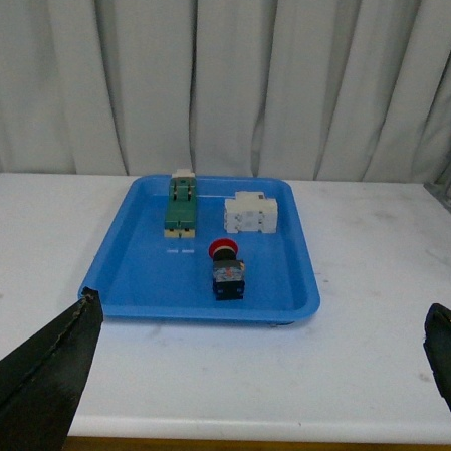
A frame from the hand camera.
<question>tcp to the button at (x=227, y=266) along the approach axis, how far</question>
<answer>11.9 in.</answer>
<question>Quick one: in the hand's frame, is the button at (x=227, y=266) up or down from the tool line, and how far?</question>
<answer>8.6 in down.</answer>
